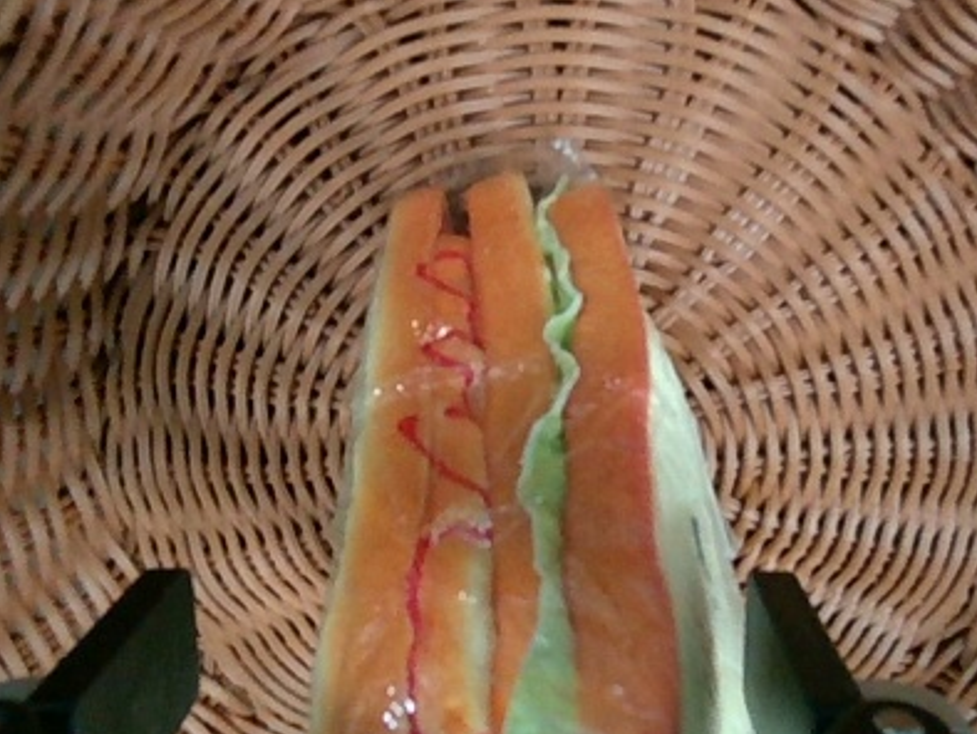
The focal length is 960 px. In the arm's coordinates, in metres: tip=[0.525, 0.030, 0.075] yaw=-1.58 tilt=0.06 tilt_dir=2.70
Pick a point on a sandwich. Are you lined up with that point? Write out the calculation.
Sandwich: at (507, 521)
Spot straight below the gripper: (478, 591)
Error right in the image ≈ 0.007 m
Error up in the image ≈ 0.026 m
Image right, in the arm's axes = (cos(yaw), sin(yaw)) = (cos(-1.58), sin(-1.58)) = (-0.009, -1.000)
Image up, in the arm's axes = (-sin(yaw), cos(yaw)) = (1.000, -0.009)
Move = error right × image right + error up × image up = 0.007 × (-0.009, -1.000) + 0.026 × (1.000, -0.009) = (0.026, -0.007) m
Goal = tip + move = (0.525, 0.030) + (0.026, -0.007) = (0.551, 0.023) m
Distance to move = √(0.026² + (-0.007)²) = 0.027 m
Lined up (within 0.02 m)? 0.027 ≥ 0.02, so no
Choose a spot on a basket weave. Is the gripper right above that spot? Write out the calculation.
Basket weave: at (941, 298)
Spot straight below the gripper: (478, 591)
Error right in the image ≈ 0.100 m
Error up in the image ≈ 0.035 m
Image right, in the arm's axes = (cos(yaw), sin(yaw)) = (cos(-1.58), sin(-1.58)) = (-0.009, -1.000)
Image up, in the arm's axes = (-sin(yaw), cos(yaw)) = (1.000, -0.009)
Move = error right × image right + error up × image up = 0.100 × (-0.009, -1.000) + 0.035 × (1.000, -0.009) = (0.034, -0.100) m
Goal = tip + move = (0.525, 0.030) + (0.034, -0.100) = (0.559, -0.070) m
Distance to move = √(0.034² + (-0.100)²) = 0.106 m
Lined up (within 0.02 m)? 0.106 ≥ 0.02, so no
